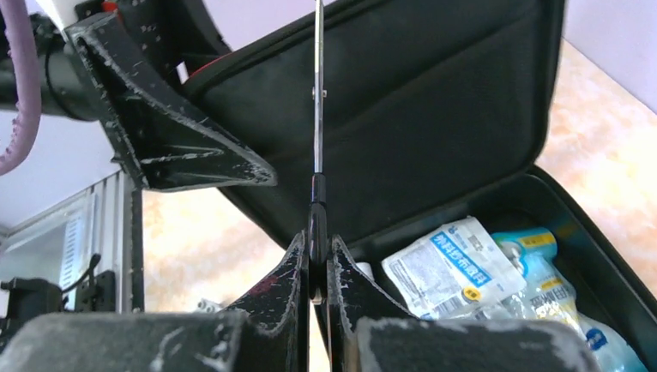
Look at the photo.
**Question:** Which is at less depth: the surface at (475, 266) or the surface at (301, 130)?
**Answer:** surface at (301, 130)

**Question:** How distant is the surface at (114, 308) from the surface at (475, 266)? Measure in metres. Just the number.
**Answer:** 0.513

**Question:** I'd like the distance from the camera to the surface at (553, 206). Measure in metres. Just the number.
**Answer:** 0.340

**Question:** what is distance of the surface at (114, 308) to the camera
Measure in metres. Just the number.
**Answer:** 0.551

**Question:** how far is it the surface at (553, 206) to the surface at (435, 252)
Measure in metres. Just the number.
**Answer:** 0.122

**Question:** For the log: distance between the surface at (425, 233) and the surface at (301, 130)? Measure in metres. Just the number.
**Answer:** 0.238

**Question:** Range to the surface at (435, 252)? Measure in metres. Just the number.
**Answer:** 0.396

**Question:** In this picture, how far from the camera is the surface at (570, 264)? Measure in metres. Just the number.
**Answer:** 0.354

